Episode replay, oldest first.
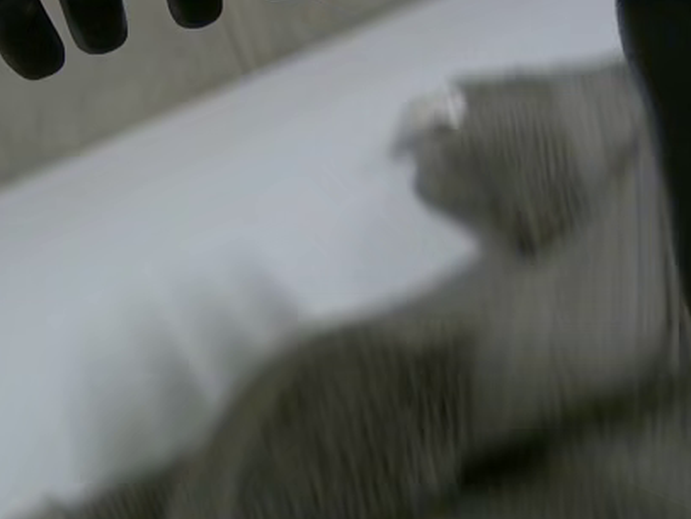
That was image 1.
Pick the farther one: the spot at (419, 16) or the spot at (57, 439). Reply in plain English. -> The spot at (419, 16), it's more distant.
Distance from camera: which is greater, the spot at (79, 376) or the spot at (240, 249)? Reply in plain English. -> Farther: the spot at (240, 249)
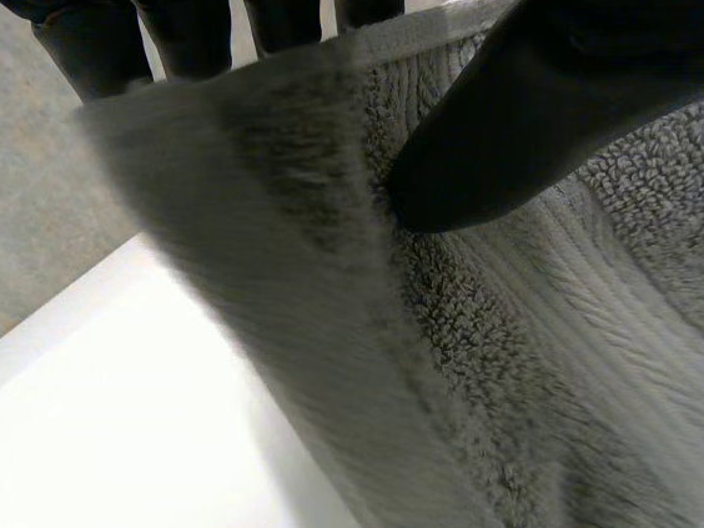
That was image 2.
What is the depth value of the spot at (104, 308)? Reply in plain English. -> I'd say 495 mm.
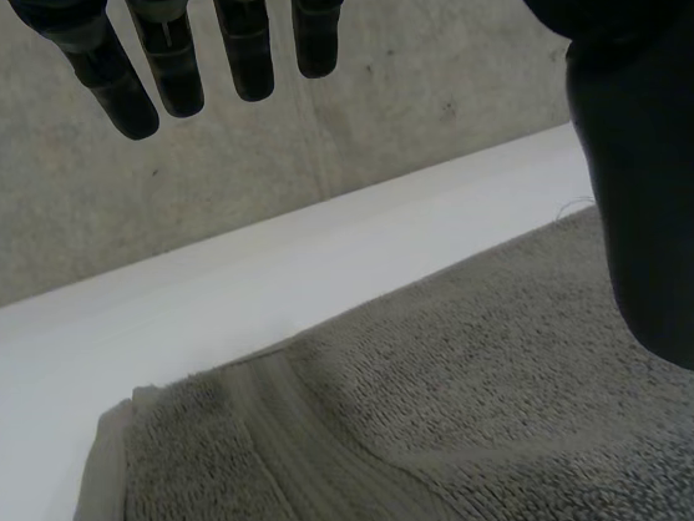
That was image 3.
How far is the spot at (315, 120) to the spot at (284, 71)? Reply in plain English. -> Somewhere around 73 mm.
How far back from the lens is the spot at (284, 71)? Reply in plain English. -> 621 mm.
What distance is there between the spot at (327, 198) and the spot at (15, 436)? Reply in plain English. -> Around 465 mm.
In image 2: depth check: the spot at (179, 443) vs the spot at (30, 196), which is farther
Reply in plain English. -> The spot at (30, 196), by depth.
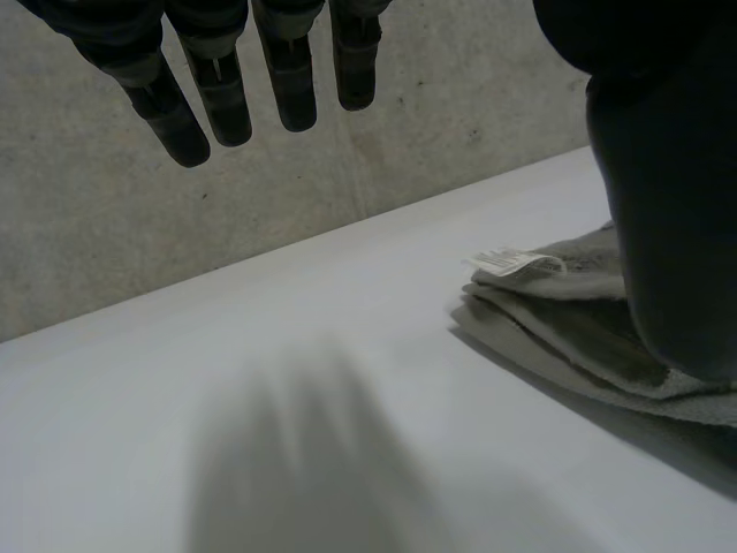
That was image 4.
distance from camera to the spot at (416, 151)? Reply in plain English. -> Its depth is about 690 mm.
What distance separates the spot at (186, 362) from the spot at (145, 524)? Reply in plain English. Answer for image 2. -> 123 mm
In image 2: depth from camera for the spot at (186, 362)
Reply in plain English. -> Somewhere near 366 mm.
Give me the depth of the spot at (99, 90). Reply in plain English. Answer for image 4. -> I'd estimate 533 mm.
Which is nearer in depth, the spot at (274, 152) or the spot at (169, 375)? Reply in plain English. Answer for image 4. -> The spot at (169, 375) is the nearer one.
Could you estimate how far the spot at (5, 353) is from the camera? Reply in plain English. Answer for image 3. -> Depth: 425 mm.
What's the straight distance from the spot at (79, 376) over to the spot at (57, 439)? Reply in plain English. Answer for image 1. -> I get 40 mm.
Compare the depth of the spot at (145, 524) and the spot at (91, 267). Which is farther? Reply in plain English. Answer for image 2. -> The spot at (91, 267) is the more distant one.
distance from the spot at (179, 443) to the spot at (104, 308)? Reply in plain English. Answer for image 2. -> Around 249 mm.
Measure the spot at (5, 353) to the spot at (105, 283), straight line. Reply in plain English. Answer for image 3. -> I'd say 138 mm.
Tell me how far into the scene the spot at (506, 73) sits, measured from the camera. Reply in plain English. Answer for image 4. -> Around 707 mm.
